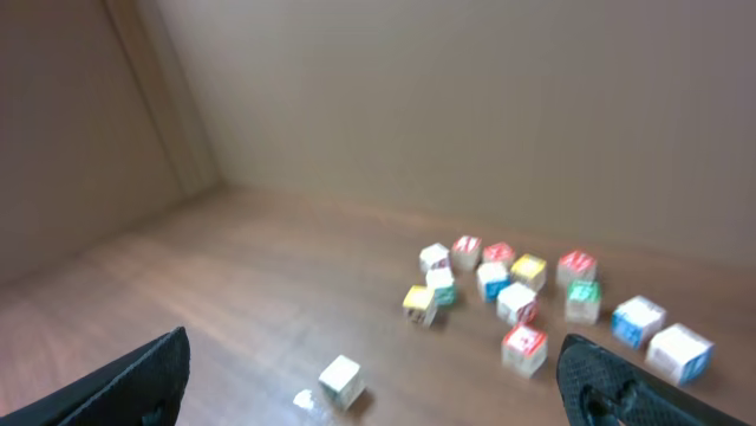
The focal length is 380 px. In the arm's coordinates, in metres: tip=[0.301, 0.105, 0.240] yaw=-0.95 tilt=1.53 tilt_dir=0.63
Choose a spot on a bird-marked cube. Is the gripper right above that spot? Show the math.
Bird-marked cube: at (523, 344)
Spot straight below the gripper: below the picture
Offset right in the picture ≈ 0.106 m
Offset up in the picture ≈ 0.202 m
Picture right, in the arm's axes = (cos(yaw), sin(yaw)) = (cos(-0.95), sin(-0.95)) = (0.582, -0.813)
Picture up, in the arm's axes = (-sin(yaw), cos(yaw)) = (0.813, 0.582)
Move = offset right · picture right + offset up · picture up = 0.106 · (0.582, -0.813) + 0.202 · (0.813, 0.582) = (0.226, 0.031) m
Goal = tip + move = (0.301, 0.105) + (0.226, 0.031) = (0.527, 0.136) m
Distance to move = √(0.226² + 0.031²) = 0.228 m
Lined up (within 0.02 m)? 0.228 ≥ 0.02, so no
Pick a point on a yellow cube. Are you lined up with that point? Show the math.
Yellow cube: at (528, 268)
Spot straight below the gripper: below the picture
Offset right in the picture ≈ 0.149 m
Offset up in the picture ≈ 0.316 m
Picture right, in the arm's axes = (cos(yaw), sin(yaw)) = (cos(-0.95), sin(-0.95)) = (0.582, -0.813)
Picture up, in the arm's axes = (-sin(yaw), cos(yaw)) = (0.813, 0.582)
Move = offset right · picture right + offset up · picture up = 0.149 · (0.582, -0.813) + 0.316 · (0.813, 0.582) = (0.344, 0.063) m
Goal = tip + move = (0.301, 0.105) + (0.344, 0.063) = (0.645, 0.168) m
Distance to move = √(0.344² + 0.063²) = 0.350 m
Lined up (within 0.02 m)? 0.350 ≥ 0.02, so no
